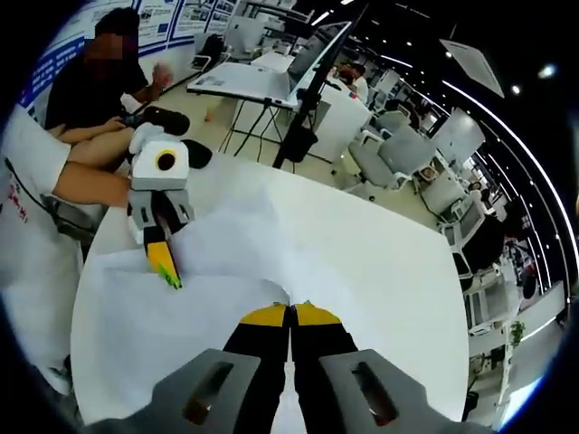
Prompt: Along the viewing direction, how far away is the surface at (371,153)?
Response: About 175.1cm

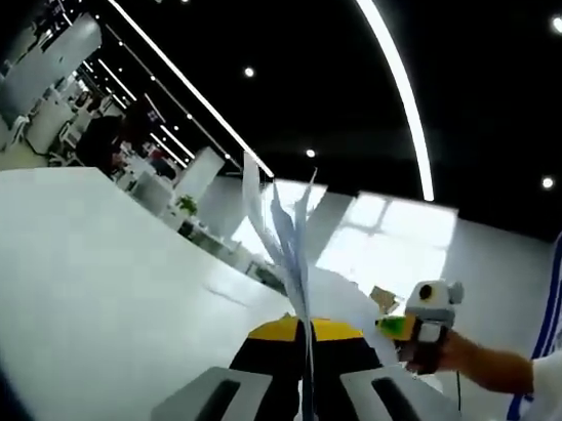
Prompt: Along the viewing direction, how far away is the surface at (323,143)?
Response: About 347.3cm

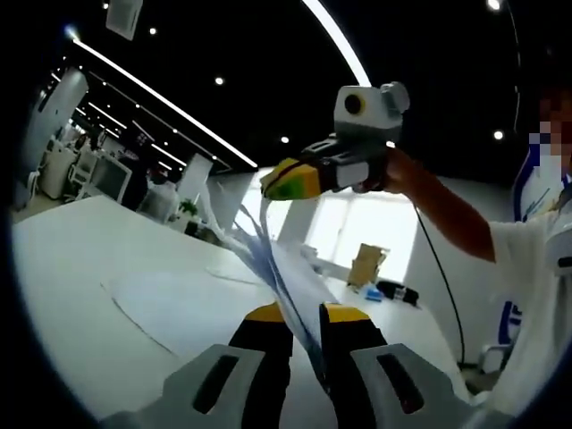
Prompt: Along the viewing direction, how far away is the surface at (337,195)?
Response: About 324.8cm

